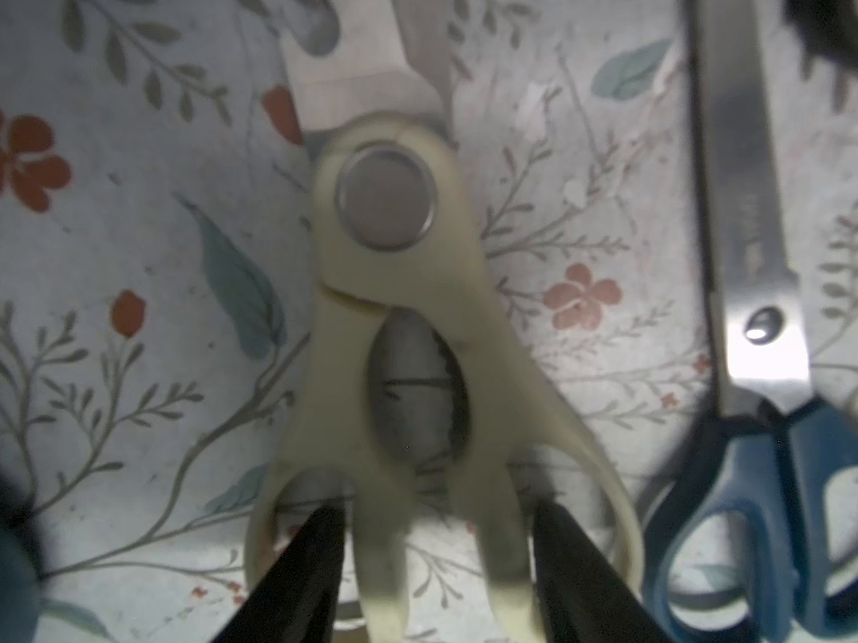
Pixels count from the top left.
[request] Could you estimate how far the dark blue-handled scissors seen at 789,499 is from the fingertips of the gripper?
[reply] About 8.0 cm straight-line.
